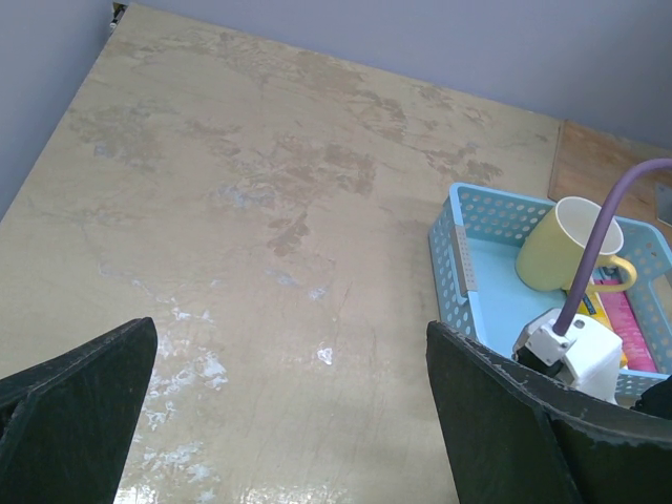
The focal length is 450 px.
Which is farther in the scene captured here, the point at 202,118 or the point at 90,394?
the point at 202,118

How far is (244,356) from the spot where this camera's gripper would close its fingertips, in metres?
0.30

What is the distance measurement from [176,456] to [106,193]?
28.6 centimetres

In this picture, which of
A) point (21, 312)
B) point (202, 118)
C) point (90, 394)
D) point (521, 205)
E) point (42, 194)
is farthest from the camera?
point (202, 118)

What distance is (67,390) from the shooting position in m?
0.09

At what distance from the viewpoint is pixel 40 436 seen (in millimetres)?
82

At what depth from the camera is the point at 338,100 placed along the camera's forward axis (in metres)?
0.69

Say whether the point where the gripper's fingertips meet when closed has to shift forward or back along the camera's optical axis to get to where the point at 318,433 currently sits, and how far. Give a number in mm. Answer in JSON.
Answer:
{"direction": "forward", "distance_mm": 260}

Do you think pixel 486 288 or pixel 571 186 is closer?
pixel 486 288

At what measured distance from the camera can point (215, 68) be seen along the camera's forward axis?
0.65 meters

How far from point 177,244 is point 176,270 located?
33mm

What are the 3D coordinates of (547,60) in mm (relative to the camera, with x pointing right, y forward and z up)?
(344, 755, 313)

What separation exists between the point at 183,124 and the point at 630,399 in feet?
2.03

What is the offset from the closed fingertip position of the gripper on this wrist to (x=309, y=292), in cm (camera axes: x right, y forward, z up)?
(-1.4, 33.9, -1.8)

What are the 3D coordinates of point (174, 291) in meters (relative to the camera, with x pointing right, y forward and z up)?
(-0.161, 0.441, -0.039)

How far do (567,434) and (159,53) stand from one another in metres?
0.71

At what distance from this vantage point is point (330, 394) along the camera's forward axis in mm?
431

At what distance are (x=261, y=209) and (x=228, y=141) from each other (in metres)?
0.12

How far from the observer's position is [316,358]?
1.465 feet

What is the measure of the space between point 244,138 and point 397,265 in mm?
257

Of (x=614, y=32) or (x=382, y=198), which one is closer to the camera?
(x=382, y=198)

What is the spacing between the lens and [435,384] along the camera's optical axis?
0.14 metres

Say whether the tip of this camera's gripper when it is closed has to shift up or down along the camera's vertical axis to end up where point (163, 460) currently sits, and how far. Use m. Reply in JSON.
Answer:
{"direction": "down", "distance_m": 0.144}

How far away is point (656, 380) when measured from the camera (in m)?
0.46

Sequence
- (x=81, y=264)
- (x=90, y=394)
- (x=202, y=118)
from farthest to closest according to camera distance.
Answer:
(x=202, y=118) > (x=81, y=264) > (x=90, y=394)

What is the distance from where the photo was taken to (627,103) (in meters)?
0.81

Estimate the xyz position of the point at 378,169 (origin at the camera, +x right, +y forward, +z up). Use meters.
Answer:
(0.057, 0.626, 0.113)
